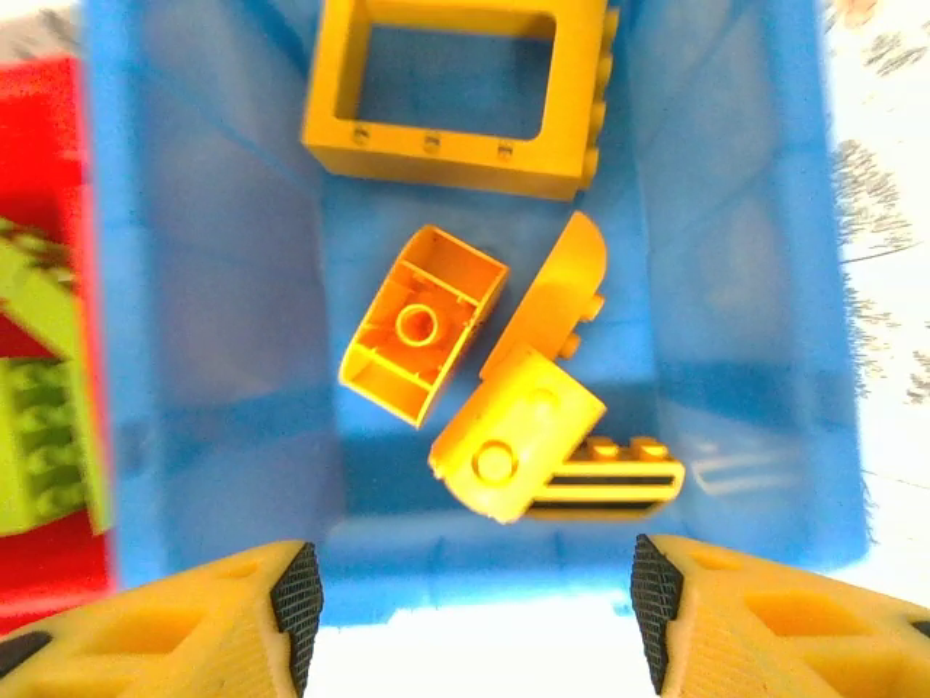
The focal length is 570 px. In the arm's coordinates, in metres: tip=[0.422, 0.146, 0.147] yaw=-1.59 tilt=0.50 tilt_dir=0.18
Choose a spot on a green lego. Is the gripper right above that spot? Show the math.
Green lego: pixel (37, 277)
Where the gripper would land: (499, 488)
Offset right in the image ≈ -0.169 m
Offset up in the image ≈ 0.070 m
Image right, in the arm's axes = (cos(yaw), sin(yaw)) = (cos(-1.59), sin(-1.59)) = (-0.019, -1.000)
Image up, in the arm's axes = (-sin(yaw), cos(yaw)) = (1.000, -0.019)
Move = offset right * image right + offset up * image up = -0.169 * (-0.019, -1.000) + 0.070 * (1.000, -0.019) = (0.073, 0.168) m
Goal = tip + move = (0.422, 0.146) + (0.073, 0.168) = (0.495, 0.314) m
Distance to move = sqrt(0.073^2 + 0.168^2) = 0.183 m
Lined up (within 0.02 m)? 0.183 >= 0.02, so no
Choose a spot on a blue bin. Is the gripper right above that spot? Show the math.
Blue bin: pixel (247, 258)
Where the gripper would land: (499, 488)
Offset right in the image ≈ -0.073 m
Offset up in the image ≈ 0.068 m
Image right, in the arm's axes = (cos(yaw), sin(yaw)) = (cos(-1.59), sin(-1.59)) = (-0.019, -1.000)
Image up, in the arm's axes = (-sin(yaw), cos(yaw)) = (1.000, -0.019)
Move = offset right * image right + offset up * image up = -0.073 * (-0.019, -1.000) + 0.068 * (1.000, -0.019) = (0.069, 0.072) m
Goal = tip + move = (0.422, 0.146) + (0.069, 0.072) = (0.491, 0.218) m
Distance to move = sqrt(0.069^2 + 0.072^2) = 0.100 m
Lined up (within 0.02 m)? 0.100 >= 0.02, so no
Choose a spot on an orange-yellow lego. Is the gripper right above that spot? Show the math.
Orange-yellow lego: pixel (441, 290)
Where the gripper would land: (499, 488)
Offset right in the image ≈ -0.019 m
Offset up in the image ≈ 0.060 m
Image right, in the arm's axes = (cos(yaw), sin(yaw)) = (cos(-1.59), sin(-1.59)) = (-0.019, -1.000)
Image up, in the arm's axes = (-sin(yaw), cos(yaw)) = (1.000, -0.019)
Move = offset right * image right + offset up * image up = -0.019 * (-0.019, -1.000) + 0.060 * (1.000, -0.019) = (0.060, 0.018) m
Goal = tip + move = (0.422, 0.146) + (0.060, 0.018) = (0.482, 0.164) m
Distance to move = sqrt(0.060^2 + 0.018^2) = 0.063 m
Lined up (within 0.02 m)? 0.063 >= 0.02, so no
